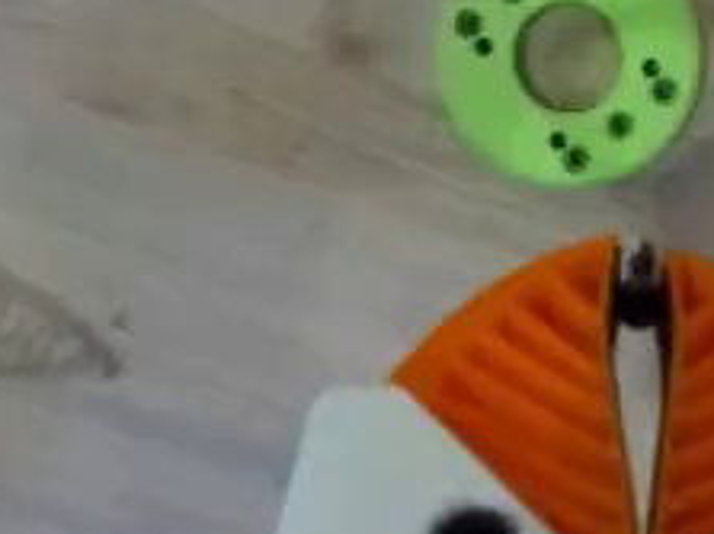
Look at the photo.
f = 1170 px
Of the point at 389,471 and the point at 459,27, is the latter farther from the camera? Reply YES or NO.
YES

camera to the point at 203,17 distance pls
Answer in mm.
Around 435 millimetres.

Camera distance of the point at 116,177? Answer in mm.
456 millimetres.

I want to know how far the point at 424,155 is from the camera. Answer in mm.
That's 425 millimetres.

Find the distance between the point at 353,298 and the camera. Answer in mm.
Maybe 443 millimetres.

